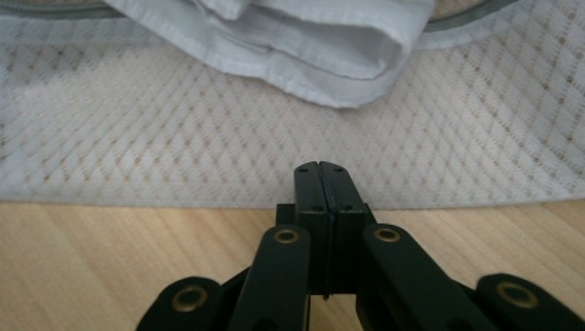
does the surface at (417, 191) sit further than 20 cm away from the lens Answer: No.
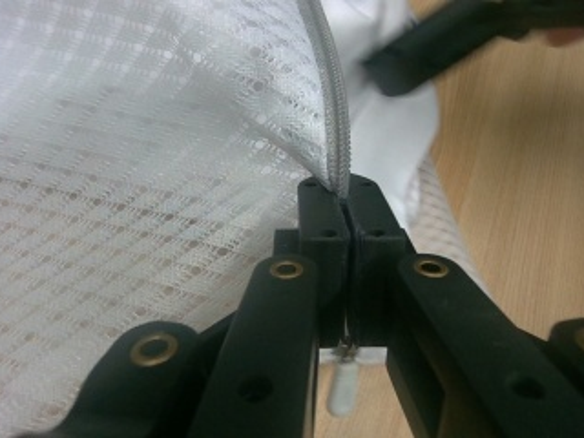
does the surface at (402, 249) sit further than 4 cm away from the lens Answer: Yes.
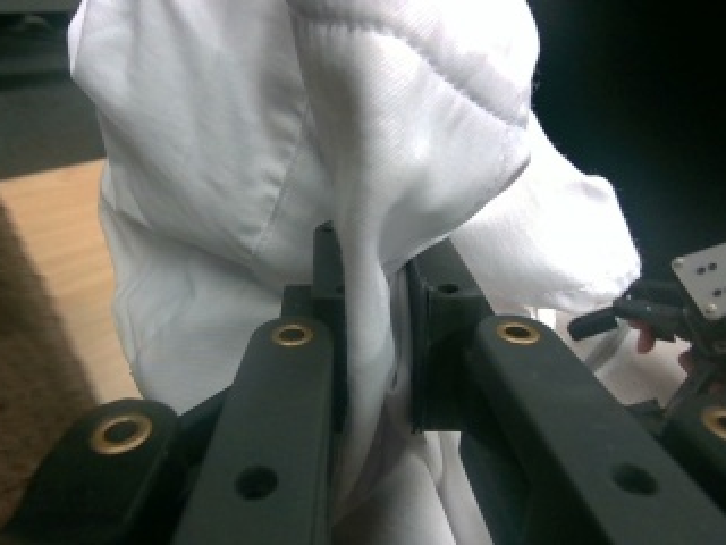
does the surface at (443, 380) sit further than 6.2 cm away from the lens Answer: Yes.
